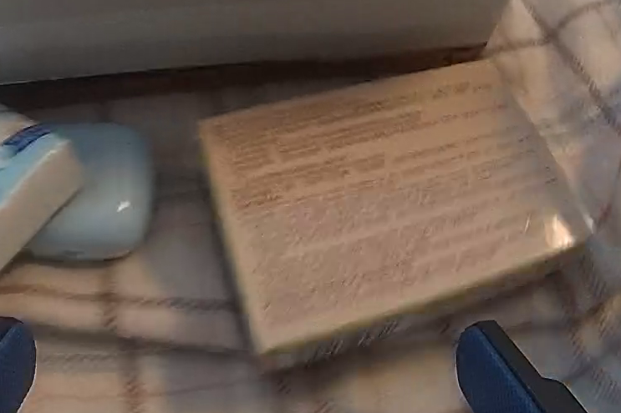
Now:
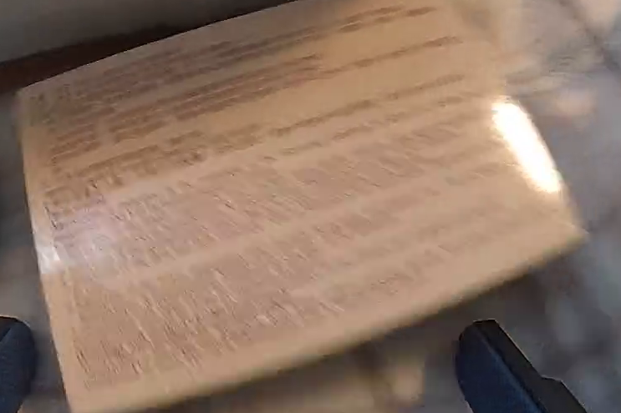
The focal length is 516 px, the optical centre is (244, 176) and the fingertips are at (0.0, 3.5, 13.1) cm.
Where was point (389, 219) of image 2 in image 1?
[471, 217]
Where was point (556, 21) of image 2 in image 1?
[570, 84]
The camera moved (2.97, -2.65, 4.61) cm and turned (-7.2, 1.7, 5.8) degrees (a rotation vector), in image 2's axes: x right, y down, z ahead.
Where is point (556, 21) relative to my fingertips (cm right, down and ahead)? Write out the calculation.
In image 1: (570, 84)
Lens distortion: noticeable, but triangulation still works here
Without the rotation = (570, 84) rotated by (7.2, -1.7, -5.8) degrees = (545, -15)
Parallax in y = -15 - 21 = -36 px
Pixels from centre = -15 - 176 = -191 px
Depth = (focal length × move down - pixels from centre × move ahead) / parallax = (516 × (-2.65) - (-191) × 4.61) / (-36) = (-1367.4 - (-880.51)) / (-36) = -486.89 / (-36) = 13.5 cm
Right of the camera ≈ 9.8 cm
Down from the camera ≈ -4.9 cm
Offset = (right, down, depth) - fingertips = (9.8, -4.9, 13.5) - (0.0, 3.5, 13.1) = (9.8, -8.4, 0.4) cm
Between the fingers? no
